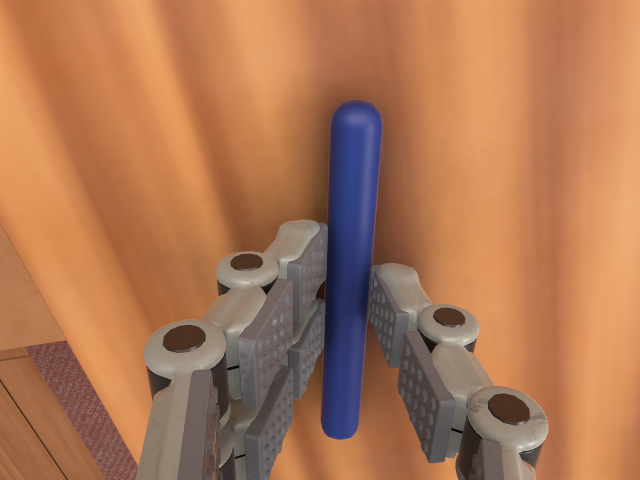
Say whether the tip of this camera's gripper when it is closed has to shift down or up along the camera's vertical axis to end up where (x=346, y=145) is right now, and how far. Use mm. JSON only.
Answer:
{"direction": "up", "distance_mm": 42}

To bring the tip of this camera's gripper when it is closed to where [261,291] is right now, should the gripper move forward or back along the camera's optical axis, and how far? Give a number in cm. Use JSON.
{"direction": "back", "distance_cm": 3.7}

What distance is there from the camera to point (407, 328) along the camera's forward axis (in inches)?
4.97

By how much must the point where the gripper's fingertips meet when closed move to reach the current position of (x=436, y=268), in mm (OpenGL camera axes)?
(30, 9, -14)

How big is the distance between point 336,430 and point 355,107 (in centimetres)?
11.1

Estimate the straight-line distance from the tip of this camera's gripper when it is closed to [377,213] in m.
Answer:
0.03

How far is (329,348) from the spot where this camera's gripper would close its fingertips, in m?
0.02

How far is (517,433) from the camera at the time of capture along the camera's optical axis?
90 mm

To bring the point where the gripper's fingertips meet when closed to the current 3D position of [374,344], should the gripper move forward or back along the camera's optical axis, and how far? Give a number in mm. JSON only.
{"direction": "forward", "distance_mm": 29}

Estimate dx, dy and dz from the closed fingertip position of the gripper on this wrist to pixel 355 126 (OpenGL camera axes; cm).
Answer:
(0.1, 4.7, 2.2)

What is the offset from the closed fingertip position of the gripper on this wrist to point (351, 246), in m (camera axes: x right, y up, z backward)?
(0.001, 0.016, 0.006)

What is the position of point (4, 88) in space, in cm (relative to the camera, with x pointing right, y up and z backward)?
(-9.0, 4.3, -14.0)

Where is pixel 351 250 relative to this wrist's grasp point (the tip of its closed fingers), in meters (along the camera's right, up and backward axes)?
(0.001, 0.015, 0.006)

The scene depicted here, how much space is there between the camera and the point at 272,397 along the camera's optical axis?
11.5 cm

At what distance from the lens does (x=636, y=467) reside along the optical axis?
0.20 metres

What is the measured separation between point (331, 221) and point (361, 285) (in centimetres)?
2.2

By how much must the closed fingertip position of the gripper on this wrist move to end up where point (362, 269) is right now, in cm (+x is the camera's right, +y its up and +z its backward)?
(0.4, 1.0, 0.2)

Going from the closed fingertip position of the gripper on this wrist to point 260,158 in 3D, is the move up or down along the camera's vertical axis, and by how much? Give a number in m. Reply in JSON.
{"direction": "up", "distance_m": 0.042}

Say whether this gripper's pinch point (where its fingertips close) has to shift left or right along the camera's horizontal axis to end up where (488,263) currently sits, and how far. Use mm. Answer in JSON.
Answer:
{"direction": "right", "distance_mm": 46}
